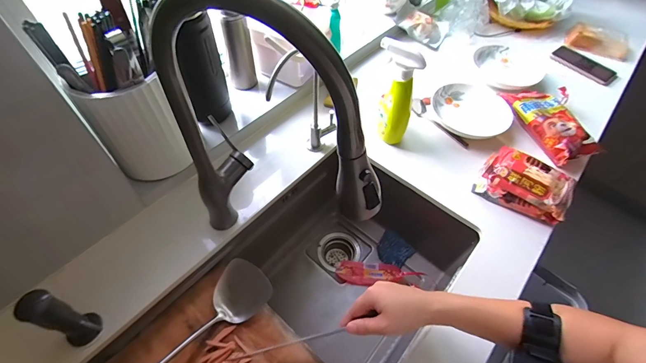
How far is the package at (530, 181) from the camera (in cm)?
64.3
